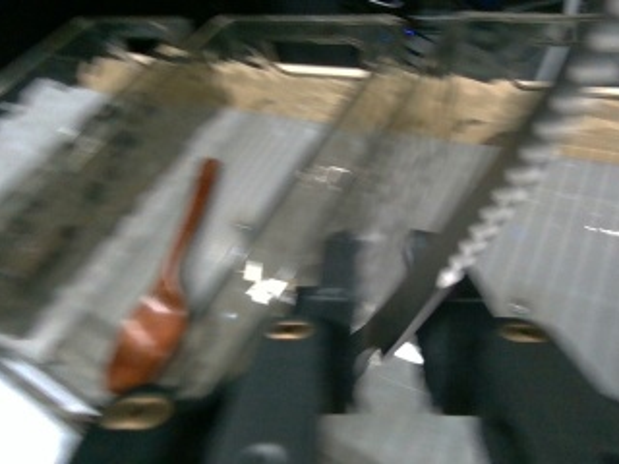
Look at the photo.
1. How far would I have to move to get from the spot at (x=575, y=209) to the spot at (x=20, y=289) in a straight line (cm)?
34.1 centimeters
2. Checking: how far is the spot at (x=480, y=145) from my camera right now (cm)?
26.5 centimeters
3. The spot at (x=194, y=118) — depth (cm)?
35.8 centimeters
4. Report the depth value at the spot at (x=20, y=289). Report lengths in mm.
284 millimeters
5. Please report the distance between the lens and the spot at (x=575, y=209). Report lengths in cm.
21.9 centimeters
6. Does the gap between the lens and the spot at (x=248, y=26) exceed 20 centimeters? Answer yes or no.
yes
